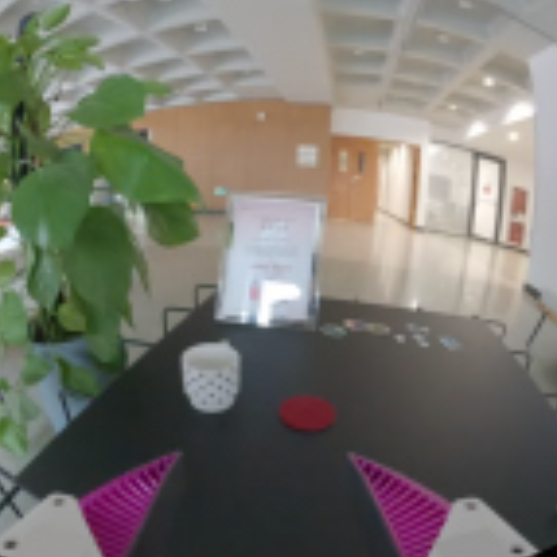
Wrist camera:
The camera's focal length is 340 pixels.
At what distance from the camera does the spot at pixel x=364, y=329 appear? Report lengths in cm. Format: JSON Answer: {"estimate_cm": 85.9}
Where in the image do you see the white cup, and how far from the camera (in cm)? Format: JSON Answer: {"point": [212, 375], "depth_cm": 47.8}
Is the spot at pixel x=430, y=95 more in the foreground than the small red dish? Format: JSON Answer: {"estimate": false}
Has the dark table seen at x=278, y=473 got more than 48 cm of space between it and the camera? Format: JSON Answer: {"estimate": false}
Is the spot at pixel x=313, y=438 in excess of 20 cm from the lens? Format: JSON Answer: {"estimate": true}
